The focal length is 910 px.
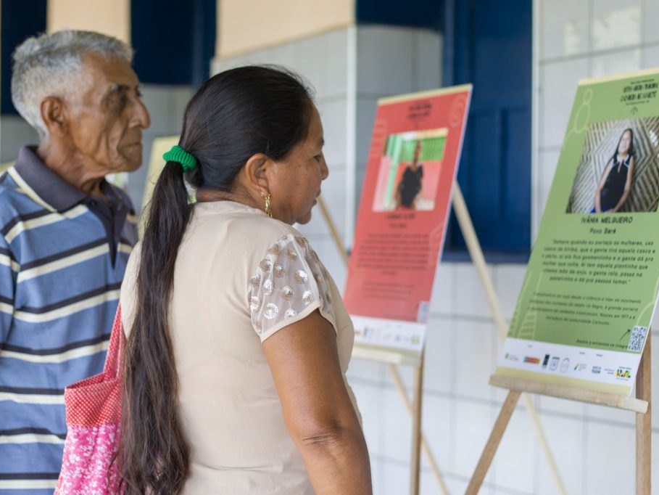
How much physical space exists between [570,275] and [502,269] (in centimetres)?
114

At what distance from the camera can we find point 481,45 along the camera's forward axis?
3646mm

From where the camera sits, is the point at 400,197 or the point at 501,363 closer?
the point at 501,363

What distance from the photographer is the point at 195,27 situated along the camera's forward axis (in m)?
5.22

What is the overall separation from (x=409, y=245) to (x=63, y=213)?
1.08 metres

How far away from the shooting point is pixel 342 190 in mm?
3761

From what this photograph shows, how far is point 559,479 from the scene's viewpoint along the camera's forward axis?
111 inches

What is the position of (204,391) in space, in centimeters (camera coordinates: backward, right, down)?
(-135, -18, 21)

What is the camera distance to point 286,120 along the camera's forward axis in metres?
1.37

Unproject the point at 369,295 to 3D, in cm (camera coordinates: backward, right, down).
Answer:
(-276, 12, 14)

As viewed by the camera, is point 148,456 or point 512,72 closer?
point 148,456

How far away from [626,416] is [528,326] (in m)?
0.89

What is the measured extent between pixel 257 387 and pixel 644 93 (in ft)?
4.07

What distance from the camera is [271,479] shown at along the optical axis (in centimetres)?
134

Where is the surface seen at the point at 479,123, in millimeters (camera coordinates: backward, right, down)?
(-3636, 603, -499)

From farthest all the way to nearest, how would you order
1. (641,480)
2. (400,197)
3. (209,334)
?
(400,197) → (641,480) → (209,334)

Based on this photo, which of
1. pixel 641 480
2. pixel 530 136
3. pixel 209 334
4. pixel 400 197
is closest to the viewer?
pixel 209 334

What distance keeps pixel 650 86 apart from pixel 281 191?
42.1 inches

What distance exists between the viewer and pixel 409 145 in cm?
281

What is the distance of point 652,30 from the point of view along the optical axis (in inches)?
107

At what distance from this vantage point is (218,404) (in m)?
1.34

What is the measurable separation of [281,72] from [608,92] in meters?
1.06

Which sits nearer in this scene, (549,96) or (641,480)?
(641,480)
